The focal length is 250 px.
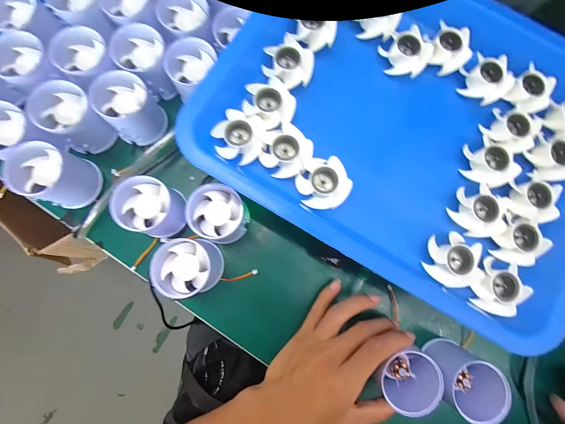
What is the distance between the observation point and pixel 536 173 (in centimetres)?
22.0

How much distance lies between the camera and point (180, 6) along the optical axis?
0.269 m

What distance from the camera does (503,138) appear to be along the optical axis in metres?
0.216

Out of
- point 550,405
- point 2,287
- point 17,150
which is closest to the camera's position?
point 17,150

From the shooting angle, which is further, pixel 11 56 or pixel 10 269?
pixel 10 269

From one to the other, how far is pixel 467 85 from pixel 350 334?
0.843 feet

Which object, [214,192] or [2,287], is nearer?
[214,192]

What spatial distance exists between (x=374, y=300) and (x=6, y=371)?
1.896 metres

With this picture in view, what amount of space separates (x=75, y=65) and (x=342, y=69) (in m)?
0.270

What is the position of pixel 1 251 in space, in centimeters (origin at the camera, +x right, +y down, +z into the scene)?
(-127.0, 17.8, 112.5)

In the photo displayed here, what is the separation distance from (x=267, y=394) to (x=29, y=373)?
178.7cm

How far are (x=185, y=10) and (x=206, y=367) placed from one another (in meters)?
0.474

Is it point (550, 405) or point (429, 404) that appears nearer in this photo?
point (429, 404)

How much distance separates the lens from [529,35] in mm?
220

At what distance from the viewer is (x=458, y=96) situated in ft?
0.777

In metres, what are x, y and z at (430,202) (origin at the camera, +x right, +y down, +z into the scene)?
(0.133, -0.009, 0.225)

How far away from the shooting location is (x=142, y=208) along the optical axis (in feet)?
0.786

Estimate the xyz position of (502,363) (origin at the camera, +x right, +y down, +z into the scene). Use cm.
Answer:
(23.9, 16.5, 27.1)

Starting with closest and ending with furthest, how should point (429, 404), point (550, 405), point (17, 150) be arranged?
point (429, 404) < point (17, 150) < point (550, 405)

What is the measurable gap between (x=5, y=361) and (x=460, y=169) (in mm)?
2014

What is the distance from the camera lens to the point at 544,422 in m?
0.254

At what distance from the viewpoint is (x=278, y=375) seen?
23.9cm

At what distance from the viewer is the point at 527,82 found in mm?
227
